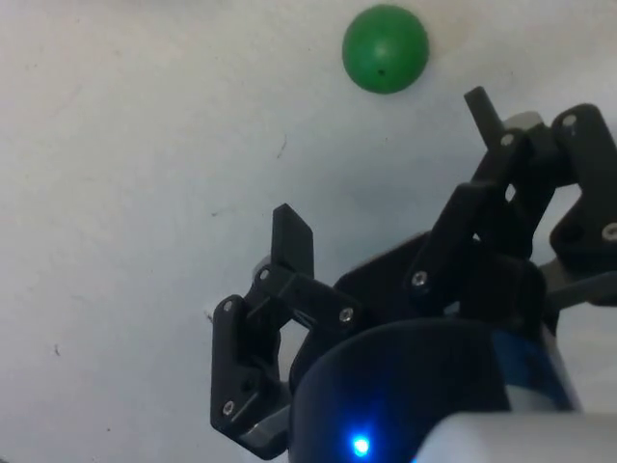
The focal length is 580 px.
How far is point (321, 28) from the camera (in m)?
0.32
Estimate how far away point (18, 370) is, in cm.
55.1
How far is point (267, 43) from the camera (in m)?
0.33
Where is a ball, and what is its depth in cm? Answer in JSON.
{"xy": [385, 48], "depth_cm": 28.8}
